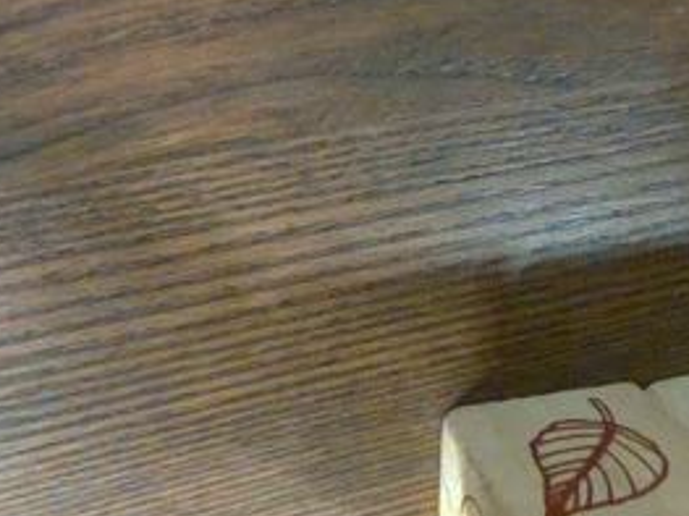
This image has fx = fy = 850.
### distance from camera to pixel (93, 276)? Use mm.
The distance from the camera to pixel (93, 276) is 97 millimetres.

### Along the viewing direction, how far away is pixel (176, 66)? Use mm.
Pixel (176, 66) has a depth from the camera of 91 millimetres.

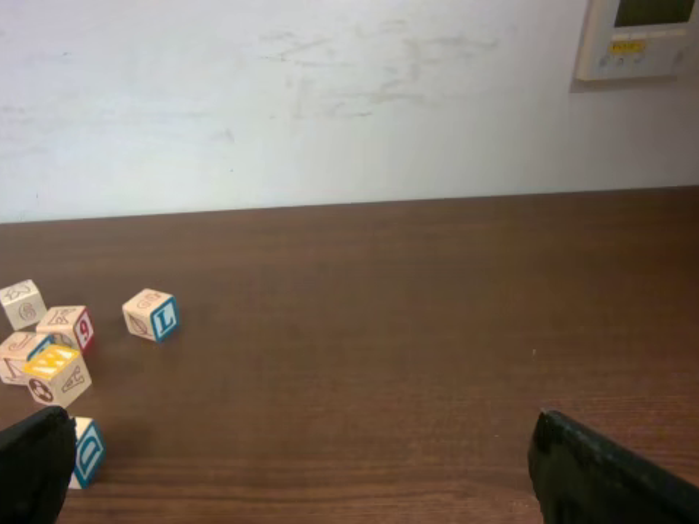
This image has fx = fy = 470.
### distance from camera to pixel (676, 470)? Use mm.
The distance from the camera to pixel (676, 470) is 291 millimetres.

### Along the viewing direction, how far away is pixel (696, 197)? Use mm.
Pixel (696, 197) has a depth from the camera of 643 millimetres.

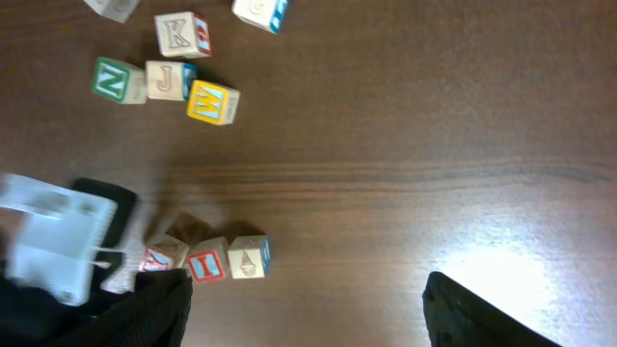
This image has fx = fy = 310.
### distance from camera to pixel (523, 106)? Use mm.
The distance from the camera to pixel (523, 106) is 262 millimetres.

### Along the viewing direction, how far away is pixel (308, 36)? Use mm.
Pixel (308, 36) has a depth from the camera of 266 millimetres.

